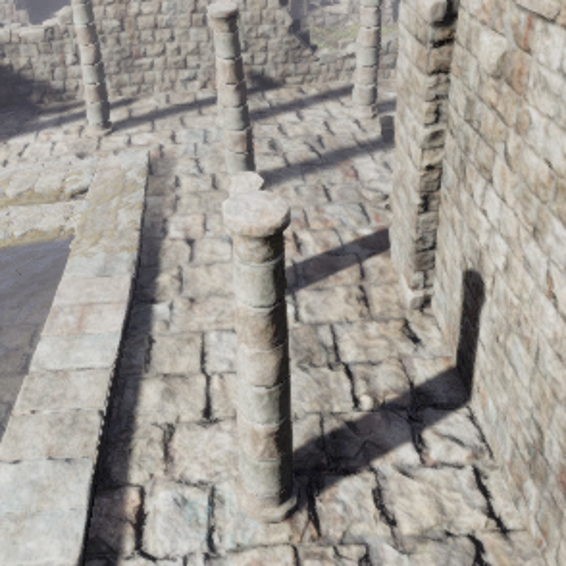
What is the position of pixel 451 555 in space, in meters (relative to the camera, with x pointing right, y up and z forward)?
(1.71, -2.76, 7.62)

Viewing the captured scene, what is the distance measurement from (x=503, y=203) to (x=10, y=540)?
6.47m

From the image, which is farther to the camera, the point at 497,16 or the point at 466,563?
the point at 466,563

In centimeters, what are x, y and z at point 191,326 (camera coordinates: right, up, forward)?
(-150, -62, 1005)

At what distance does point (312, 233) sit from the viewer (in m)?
12.0

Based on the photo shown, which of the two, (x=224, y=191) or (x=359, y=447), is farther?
(x=224, y=191)

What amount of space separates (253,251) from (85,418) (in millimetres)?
4101

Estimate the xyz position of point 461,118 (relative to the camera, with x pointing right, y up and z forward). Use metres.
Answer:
(2.20, 2.10, 7.76)

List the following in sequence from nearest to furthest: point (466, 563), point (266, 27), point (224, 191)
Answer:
point (466, 563) < point (224, 191) < point (266, 27)

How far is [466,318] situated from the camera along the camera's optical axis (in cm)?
879

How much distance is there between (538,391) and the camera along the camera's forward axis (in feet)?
23.2

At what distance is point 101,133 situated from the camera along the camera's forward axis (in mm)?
15314

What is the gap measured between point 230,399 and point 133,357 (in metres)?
1.65

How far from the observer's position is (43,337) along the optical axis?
30.6ft

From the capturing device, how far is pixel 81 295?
10.0m

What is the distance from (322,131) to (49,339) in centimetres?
905

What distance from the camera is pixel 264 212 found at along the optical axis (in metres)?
5.43

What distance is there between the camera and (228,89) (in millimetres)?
11579

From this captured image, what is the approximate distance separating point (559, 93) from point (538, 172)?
856 millimetres

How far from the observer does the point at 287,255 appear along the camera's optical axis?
1147 cm

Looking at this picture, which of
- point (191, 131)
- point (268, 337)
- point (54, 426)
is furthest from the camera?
point (191, 131)

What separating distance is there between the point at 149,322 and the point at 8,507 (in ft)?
11.4

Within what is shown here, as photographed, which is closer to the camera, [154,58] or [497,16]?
[497,16]
